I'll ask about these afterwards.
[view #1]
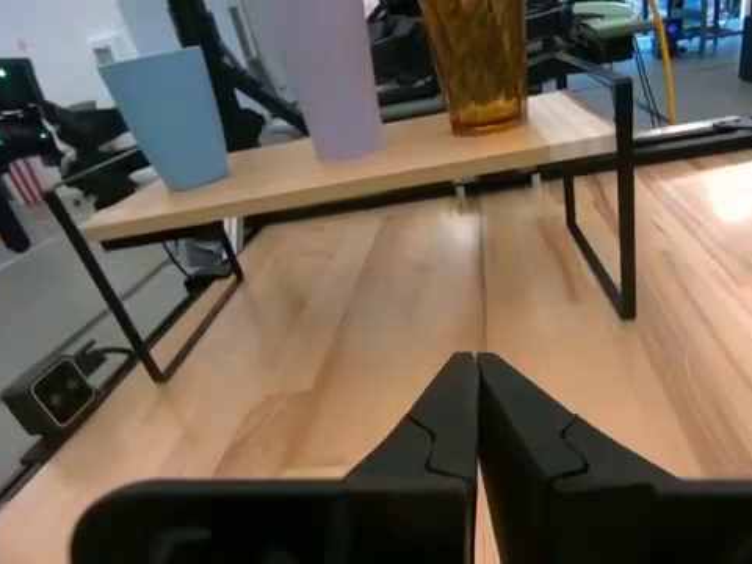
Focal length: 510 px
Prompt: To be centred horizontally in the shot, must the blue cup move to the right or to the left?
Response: right

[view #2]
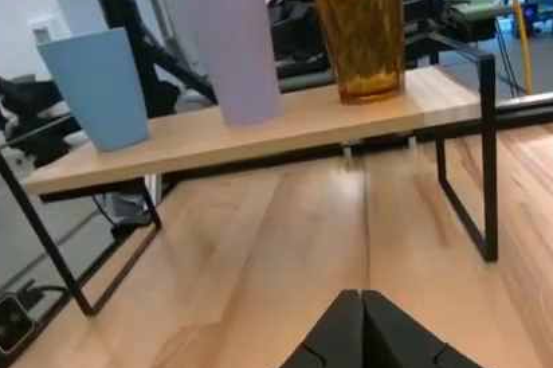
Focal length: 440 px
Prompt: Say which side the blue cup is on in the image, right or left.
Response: left

